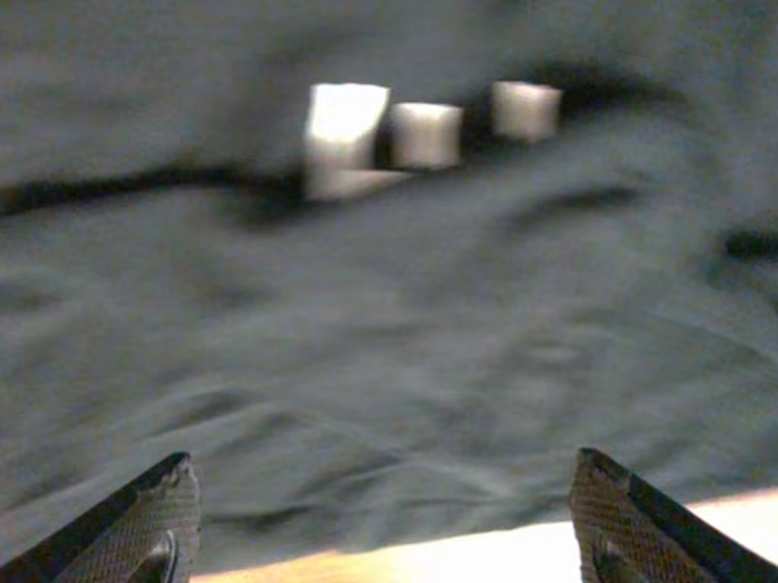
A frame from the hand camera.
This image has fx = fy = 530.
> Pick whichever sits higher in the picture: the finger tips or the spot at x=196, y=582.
the finger tips
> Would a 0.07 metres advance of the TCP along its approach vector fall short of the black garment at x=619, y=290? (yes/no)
yes
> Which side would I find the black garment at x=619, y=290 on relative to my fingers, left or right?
right
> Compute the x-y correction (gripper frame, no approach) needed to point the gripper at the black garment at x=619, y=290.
right by 0.098 metres, then down by 0.025 metres
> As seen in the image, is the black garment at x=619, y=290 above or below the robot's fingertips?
above
